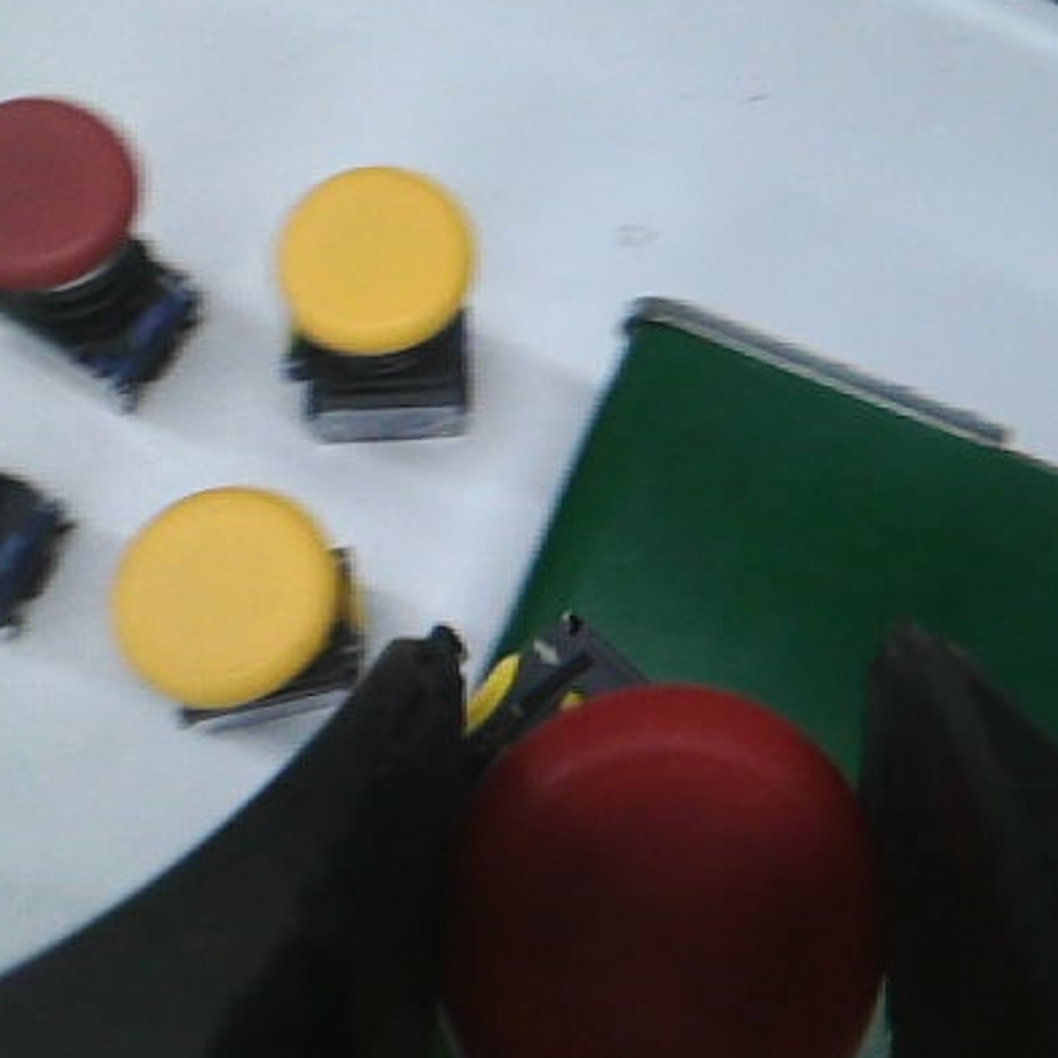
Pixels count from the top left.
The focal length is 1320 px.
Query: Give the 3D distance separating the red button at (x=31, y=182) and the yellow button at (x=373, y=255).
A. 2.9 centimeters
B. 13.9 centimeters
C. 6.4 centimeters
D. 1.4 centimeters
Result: C
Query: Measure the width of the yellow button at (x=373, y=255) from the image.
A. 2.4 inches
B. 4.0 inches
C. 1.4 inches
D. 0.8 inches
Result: C
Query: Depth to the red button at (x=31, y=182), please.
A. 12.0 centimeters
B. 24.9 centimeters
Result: B
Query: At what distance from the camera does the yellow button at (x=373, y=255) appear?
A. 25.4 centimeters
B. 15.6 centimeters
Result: A
